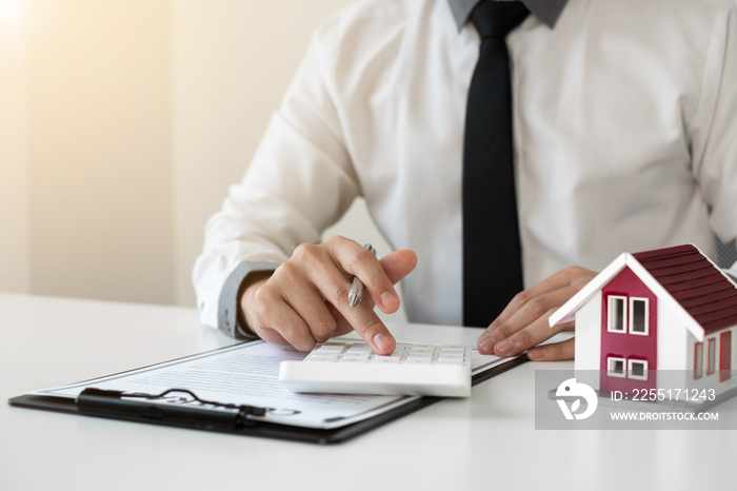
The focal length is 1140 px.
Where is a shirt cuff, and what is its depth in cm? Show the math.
Position in the image: (235, 295)
Opposite edges: (226, 333), (250, 261)
Apparent size = sqrt((250 - 226)**2 + (333 - 261)**2) = 76 px
Physical size ~ 7.0 cm
Depth = focal length * physical size / apparent size = 1140 * 7.0 / 76 = 105.0 cm
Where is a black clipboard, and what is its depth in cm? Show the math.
Position in the image: (249, 427)
Opposite edges: (8, 401), (526, 359)
Apparent size = sqrt((526 - 8)**2 + (401 - 359)**2) = 520 px
Physical size ~ 32.8 cm
Depth = focal length * physical size / apparent size = 1140 * 32.8 / 520 = 71.9 cm
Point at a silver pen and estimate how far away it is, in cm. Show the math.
Position in the image: (358, 285)
Opposite edges: (351, 308), (370, 243)
Apparent size = sqrt((370 - 351)**2 + (308 - 243)**2) = 68 px
Physical size ~ 5.2 cm
Depth = focal length * physical size / apparent size = 1140 * 5.2 / 68 = 87.2 cm
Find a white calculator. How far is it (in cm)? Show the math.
Position in the image: (380, 370)
Opposite edges: (279, 370), (469, 370)
Apparent size = 469 - 279 = 190 px
Physical size ~ 12.6 cm
Depth = focal length * physical size / apparent size = 1140 * 12.6 / 190 = 75.6 cm
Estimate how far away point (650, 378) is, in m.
0.750
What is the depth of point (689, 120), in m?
1.259
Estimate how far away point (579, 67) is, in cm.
128.1
